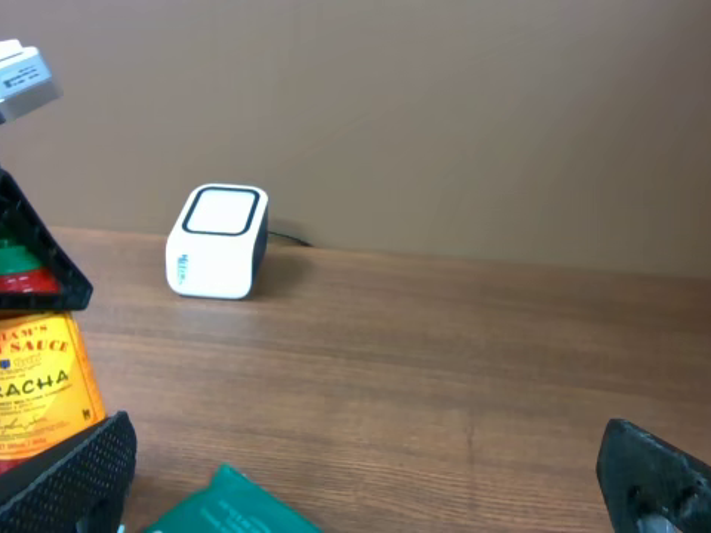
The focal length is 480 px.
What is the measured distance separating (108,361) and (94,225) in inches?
12.92

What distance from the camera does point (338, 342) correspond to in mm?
448

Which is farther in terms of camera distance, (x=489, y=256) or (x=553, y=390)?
(x=489, y=256)

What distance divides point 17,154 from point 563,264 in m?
0.730

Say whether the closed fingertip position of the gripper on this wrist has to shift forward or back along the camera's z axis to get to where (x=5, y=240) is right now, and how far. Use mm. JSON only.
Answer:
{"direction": "forward", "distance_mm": 112}

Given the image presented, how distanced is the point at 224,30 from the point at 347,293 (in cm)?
32.7

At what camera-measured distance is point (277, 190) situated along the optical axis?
0.620 meters

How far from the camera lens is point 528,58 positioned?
1.728 ft

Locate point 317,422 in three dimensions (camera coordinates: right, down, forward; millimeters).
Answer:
(-27, 115, 355)

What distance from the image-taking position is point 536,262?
2.077 ft

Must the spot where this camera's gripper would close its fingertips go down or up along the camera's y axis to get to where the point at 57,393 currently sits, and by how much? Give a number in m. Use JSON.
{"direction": "down", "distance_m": 0.024}

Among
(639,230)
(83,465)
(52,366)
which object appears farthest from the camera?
(639,230)

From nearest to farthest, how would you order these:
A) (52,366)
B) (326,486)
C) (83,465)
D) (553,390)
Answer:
1. (83,465)
2. (52,366)
3. (326,486)
4. (553,390)

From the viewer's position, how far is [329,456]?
1.073 feet

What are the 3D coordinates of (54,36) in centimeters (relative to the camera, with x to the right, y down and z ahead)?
(-34.9, -26.7, 55.9)

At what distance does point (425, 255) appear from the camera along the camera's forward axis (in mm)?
639

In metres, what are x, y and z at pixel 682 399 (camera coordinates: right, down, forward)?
(0.279, 0.113, 0.399)

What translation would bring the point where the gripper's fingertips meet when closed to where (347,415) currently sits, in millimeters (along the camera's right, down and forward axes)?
(-8, 78, 268)

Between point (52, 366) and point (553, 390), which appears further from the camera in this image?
point (553, 390)

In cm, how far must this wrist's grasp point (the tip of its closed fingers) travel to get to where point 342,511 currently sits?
22.4

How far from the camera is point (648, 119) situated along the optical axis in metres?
0.543

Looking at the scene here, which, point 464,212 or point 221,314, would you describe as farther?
point 464,212

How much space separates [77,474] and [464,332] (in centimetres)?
42.7

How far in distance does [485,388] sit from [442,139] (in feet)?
1.015

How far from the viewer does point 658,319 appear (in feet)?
1.708

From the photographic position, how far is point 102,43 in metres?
0.559

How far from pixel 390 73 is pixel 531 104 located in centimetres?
16.6
